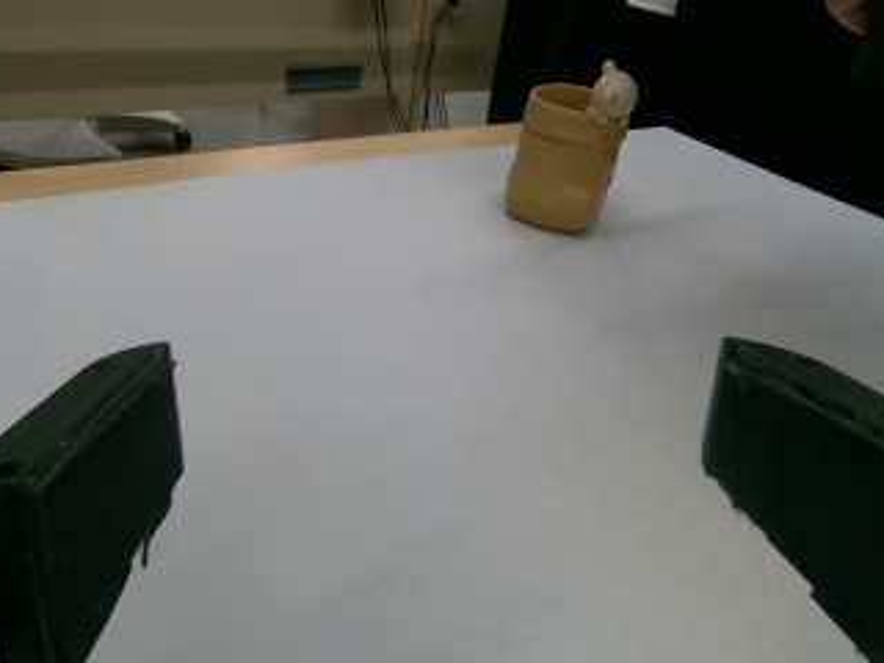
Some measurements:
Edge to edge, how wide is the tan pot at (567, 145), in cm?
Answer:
Approx. 6.0 cm
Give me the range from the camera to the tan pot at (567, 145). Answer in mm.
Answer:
Approx. 372 mm
